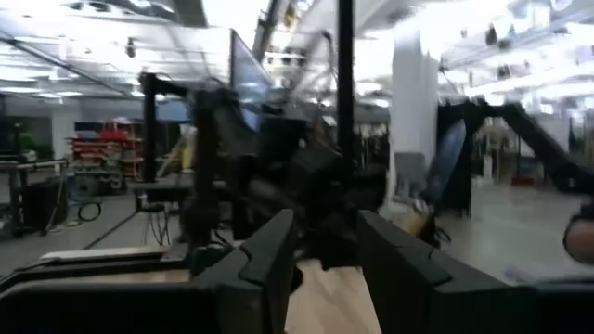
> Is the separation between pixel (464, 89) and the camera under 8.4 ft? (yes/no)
No
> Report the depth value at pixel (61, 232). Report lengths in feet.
About 11.9 ft from the camera.
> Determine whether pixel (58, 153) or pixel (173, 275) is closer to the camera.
Pixel (173, 275) sits closer.
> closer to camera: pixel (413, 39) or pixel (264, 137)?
Closer: pixel (264, 137)
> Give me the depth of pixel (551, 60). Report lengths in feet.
13.0 ft, roughly.
